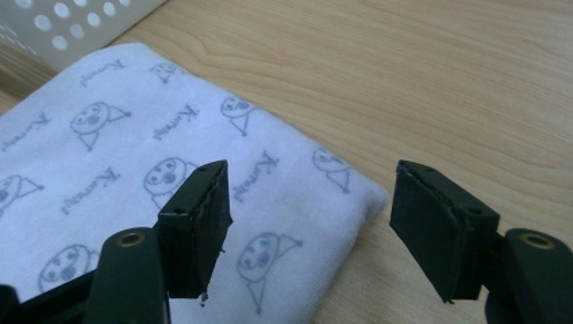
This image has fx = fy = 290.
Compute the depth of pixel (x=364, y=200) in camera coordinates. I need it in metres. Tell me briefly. The estimated depth of pixel (x=364, y=200) from the camera is 0.113 metres.
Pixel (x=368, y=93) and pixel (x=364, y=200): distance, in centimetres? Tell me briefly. Pixel (x=368, y=93) and pixel (x=364, y=200) sit about 9.1 centimetres from each other.
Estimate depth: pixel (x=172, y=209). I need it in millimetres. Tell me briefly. Pixel (x=172, y=209) is at a depth of 67 millimetres.
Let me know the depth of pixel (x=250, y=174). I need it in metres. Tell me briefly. From where the picture was taken, pixel (x=250, y=174) is about 0.131 metres away.
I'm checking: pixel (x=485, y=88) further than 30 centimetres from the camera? no
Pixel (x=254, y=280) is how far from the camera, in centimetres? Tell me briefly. Seen from the camera, pixel (x=254, y=280) lies at a depth of 10.6 centimetres.
